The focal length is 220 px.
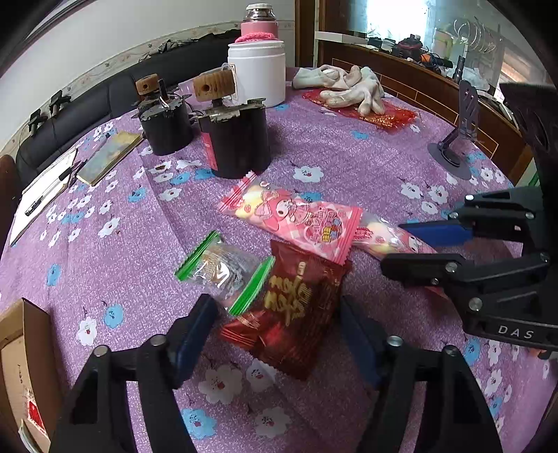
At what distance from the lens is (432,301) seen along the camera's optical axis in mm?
117

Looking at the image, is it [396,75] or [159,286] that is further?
[396,75]

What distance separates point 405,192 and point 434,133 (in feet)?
0.66

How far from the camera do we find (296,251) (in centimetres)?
12.1

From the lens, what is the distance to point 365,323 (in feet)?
0.27

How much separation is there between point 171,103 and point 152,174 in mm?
88

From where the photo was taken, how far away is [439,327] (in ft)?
0.35

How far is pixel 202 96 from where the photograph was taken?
0.438 ft

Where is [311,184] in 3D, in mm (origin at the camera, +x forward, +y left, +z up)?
(179, -31, 48)

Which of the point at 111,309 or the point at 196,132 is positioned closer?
the point at 111,309

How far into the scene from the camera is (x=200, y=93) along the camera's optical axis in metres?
0.13

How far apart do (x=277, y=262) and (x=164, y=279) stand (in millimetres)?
79

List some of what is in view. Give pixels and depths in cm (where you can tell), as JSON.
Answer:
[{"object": "phone stand", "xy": [467, 110]}, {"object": "pink flask", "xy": [259, 24]}, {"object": "pink cartoon packet", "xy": [296, 219], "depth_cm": 13.8}, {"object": "white jar", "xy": [258, 73], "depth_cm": 22.5}, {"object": "purple flowered tablecloth", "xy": [348, 156], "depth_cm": 19.9}, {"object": "dark red packet", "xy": [296, 313], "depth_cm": 9.7}]

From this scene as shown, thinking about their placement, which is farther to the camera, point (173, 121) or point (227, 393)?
point (173, 121)

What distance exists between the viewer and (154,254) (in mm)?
139

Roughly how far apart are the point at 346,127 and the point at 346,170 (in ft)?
0.24

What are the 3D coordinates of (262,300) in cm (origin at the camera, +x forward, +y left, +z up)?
(10.3, 0.6, -3.0)

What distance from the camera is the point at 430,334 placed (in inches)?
4.12
